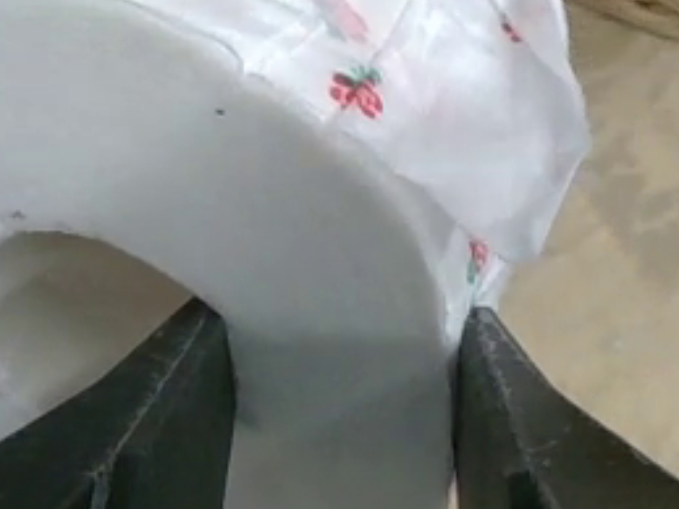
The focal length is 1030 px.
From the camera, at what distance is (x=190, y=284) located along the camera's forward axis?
0.133 meters

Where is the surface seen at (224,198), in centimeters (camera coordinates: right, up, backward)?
(-1.4, 0.7, -12.5)

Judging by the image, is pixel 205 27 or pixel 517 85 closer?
pixel 205 27

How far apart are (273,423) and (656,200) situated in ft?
0.789

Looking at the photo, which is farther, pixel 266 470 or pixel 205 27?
pixel 266 470

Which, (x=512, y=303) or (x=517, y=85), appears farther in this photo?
(x=512, y=303)

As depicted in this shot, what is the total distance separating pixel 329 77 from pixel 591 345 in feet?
0.746

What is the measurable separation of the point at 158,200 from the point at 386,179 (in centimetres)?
2.8

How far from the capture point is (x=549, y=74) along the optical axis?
17.9 cm

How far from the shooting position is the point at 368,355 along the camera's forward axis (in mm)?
135

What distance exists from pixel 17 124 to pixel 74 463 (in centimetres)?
5.2

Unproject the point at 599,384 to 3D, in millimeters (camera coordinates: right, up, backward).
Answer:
(84, -41, -330)

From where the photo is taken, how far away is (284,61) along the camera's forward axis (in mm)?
120

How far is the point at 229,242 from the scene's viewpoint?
0.424 ft

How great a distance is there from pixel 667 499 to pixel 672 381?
283 millimetres

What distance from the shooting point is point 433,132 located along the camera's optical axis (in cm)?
13.8

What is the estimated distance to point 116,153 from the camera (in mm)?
124

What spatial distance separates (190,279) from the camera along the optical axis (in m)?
0.133

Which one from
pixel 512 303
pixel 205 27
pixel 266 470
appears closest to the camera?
pixel 205 27

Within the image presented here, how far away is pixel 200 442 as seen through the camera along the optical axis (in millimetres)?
118

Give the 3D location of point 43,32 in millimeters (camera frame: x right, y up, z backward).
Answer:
(-34, 26, -118)

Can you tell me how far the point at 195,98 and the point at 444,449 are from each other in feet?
0.194

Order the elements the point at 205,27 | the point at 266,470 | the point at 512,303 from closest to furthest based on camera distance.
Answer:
the point at 205,27 → the point at 266,470 → the point at 512,303
